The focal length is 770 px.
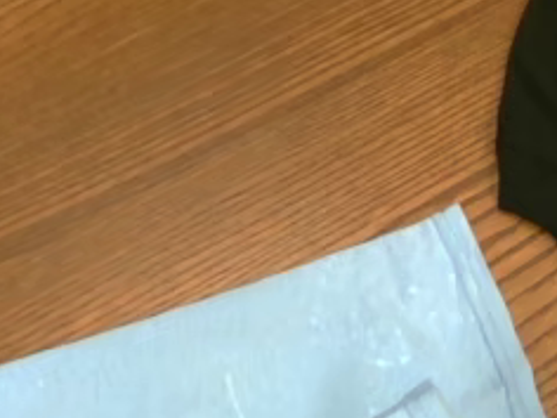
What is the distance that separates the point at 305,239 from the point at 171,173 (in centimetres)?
8.0

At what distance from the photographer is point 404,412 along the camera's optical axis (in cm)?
34.0

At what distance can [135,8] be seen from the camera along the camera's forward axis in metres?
0.443

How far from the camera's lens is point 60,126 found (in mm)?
417

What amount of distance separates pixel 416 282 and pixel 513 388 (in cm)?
6.3

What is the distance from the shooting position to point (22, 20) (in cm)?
44.8

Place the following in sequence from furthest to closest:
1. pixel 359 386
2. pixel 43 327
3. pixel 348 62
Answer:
pixel 348 62, pixel 43 327, pixel 359 386

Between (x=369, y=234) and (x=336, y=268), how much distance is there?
0.024m

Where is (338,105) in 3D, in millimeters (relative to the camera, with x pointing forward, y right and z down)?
(403, 32, -55)

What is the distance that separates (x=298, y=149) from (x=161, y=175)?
72 millimetres

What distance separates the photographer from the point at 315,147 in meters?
0.395

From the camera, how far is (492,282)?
1.170ft

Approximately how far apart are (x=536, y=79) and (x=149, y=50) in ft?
0.691

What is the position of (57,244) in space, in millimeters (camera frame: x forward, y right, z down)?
(390, -112, 18)

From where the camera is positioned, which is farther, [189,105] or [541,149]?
[189,105]

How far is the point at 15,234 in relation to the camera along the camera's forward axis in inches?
15.57

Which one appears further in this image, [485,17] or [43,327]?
[485,17]

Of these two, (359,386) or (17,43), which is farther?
(17,43)

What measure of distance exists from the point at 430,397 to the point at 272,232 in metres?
0.107

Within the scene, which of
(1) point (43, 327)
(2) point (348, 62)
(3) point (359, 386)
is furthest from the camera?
(2) point (348, 62)

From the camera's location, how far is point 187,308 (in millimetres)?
369

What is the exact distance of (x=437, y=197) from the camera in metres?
0.378

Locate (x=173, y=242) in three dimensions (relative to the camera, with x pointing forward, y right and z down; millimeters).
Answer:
(384, -52, 16)
